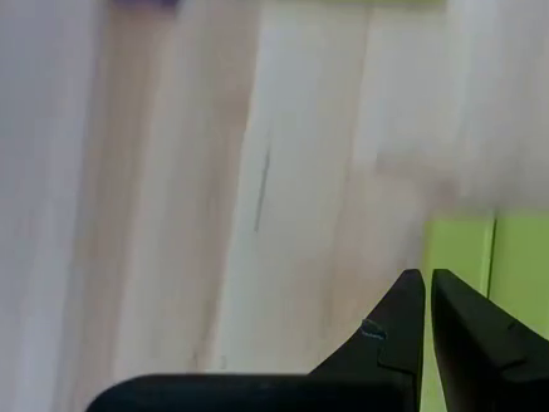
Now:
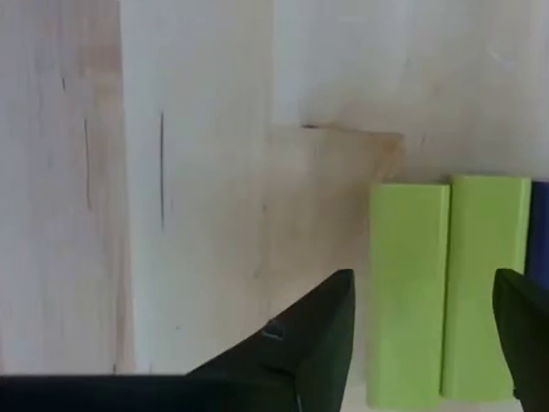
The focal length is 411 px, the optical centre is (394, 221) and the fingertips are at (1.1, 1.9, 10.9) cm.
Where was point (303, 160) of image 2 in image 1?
[374, 192]
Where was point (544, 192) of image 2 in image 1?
out of view
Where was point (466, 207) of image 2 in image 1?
[508, 241]
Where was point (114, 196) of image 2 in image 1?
[224, 208]
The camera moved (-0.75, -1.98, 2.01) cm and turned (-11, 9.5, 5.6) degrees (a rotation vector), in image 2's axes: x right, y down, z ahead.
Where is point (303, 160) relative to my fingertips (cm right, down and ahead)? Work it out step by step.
Match in image 1: (374, 192)
Lens distortion: small
Corrected for the turn = (374, 192) rotated by (11, -9.5, -5.6) degrees = (296, 115)
Parallax in y = 115 − 160 = -45 px
Pixels from centre = 115 − 221 = -106 px
Depth = (focal length × move down − pixels from centre × move ahead) ÷ parallax = (411 × (-1.98) − (-106) × 2.01) ÷ (-45) = (-813.78 − (-213.06)) ÷ (-45) = -600.72 ÷ (-45) = 13.3 cm
Right of the camera = (x − centre x) × depth ÷ focal length = (303 − 394) × 13.3 ÷ 411 = -2.9 cm
Down from the camera = (y − centre y) × depth ÷ focal length = (160 − 221) × 13.3 ÷ 411 = -2.0 cm
From the fingertips = (right, down, depth) − fingertips = (-2.9, -2.0, 13.3) − (1.1, 1.9, 10.9) = (-4.0, -3.9, 2.4) cm
Is that point where the fingertips would close? no
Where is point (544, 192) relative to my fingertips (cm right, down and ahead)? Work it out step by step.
Match in image 1: out of view, so can't triangulate
Depth by eye ≈ 12.8 cm
Right of the camera = (x − centre x) × depth ÷ focal length = (544 − 394) × 12.8 ÷ 411 = 4.7 cm
Down from the camera = (y − centre y) × depth ÷ focal length = (192 − 221) × 12.8 ÷ 411 = -0.9 cm
From the fingertips = (right, down, depth) − fingertips = (4.7, -0.9, 12.8) − (1.1, 1.9, 10.9) = (3.6, -2.8, 1.9) cm
Is that point where the fingertips would close? no
